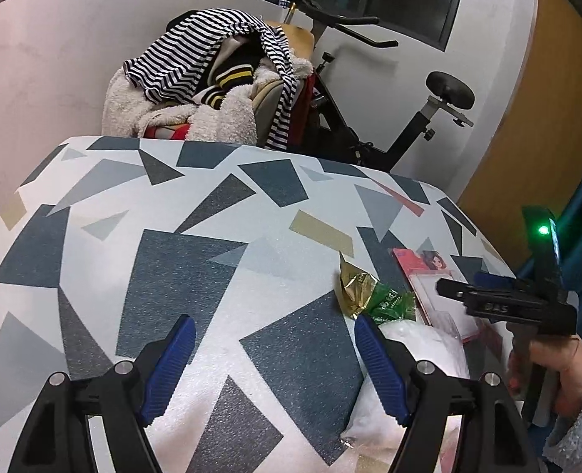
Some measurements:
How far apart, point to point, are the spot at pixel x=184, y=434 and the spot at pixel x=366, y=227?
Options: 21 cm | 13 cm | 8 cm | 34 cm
34 cm
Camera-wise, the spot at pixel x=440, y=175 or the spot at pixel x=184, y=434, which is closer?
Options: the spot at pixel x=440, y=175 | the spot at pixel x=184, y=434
the spot at pixel x=184, y=434
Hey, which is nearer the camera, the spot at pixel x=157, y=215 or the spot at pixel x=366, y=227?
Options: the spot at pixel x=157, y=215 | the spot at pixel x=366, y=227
the spot at pixel x=157, y=215
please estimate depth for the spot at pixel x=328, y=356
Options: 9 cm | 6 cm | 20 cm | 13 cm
20 cm
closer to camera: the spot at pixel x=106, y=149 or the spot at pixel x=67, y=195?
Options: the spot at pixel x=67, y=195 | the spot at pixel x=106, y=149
the spot at pixel x=67, y=195
